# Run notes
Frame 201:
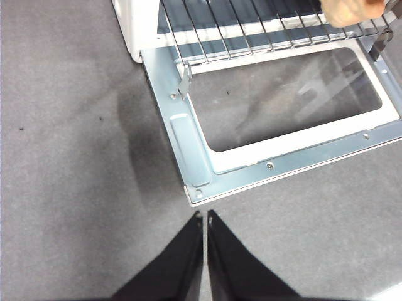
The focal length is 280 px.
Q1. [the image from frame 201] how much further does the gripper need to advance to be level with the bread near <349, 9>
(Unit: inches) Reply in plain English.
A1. That'd be 7.4 inches.

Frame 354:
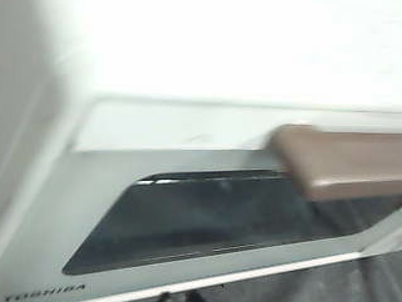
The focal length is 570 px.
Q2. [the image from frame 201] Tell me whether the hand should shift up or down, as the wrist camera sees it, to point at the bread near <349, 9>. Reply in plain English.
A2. Needs to go up.

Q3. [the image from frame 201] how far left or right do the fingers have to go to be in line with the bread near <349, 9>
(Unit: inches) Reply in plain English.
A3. For the bread near <349, 9>: 5.4 inches right.

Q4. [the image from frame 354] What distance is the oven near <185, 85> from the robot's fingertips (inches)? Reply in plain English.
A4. Distance is 2.3 inches.

